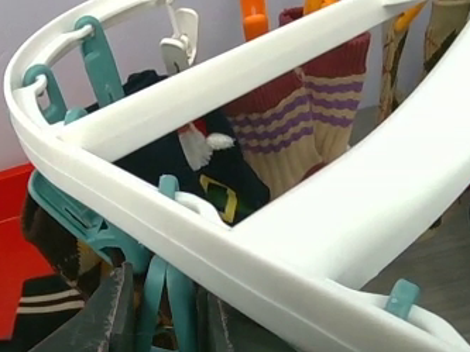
The horizontal offset in the image from the tool tip to the teal clip located at (x=398, y=307) is 42 millimetres to the right.
